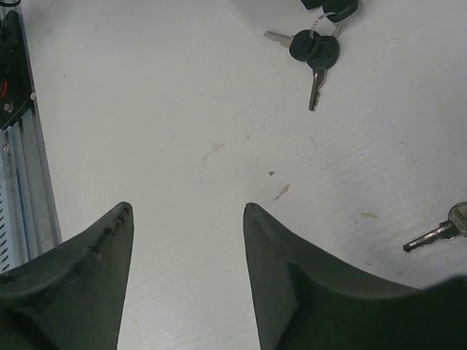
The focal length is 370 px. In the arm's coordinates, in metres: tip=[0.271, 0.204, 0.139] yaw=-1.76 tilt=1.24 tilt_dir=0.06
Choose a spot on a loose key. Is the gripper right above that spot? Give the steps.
Loose key: at (449, 226)
Where the gripper would land: (297, 235)
Gap right in the picture ≈ 0.084 m
Gap up in the picture ≈ 0.001 m
Picture right, in the arm's axes = (cos(yaw), sin(yaw)) = (cos(-1.76), sin(-1.76)) = (-0.188, -0.982)
Picture up, in the arm's axes = (-sin(yaw), cos(yaw)) = (0.982, -0.188)
Move = gap right × picture right + gap up × picture up = 0.084 × (-0.188, -0.982) + 0.001 × (0.982, -0.188) = (-0.015, -0.083) m
New position = tip + move = (0.271, 0.204) + (-0.015, -0.083) = (0.256, 0.121) m
Length of the move = √((-0.015)² + (-0.083)²) = 0.084 m
Lined up (within 0.02 m)? 0.084 ≥ 0.02, so no
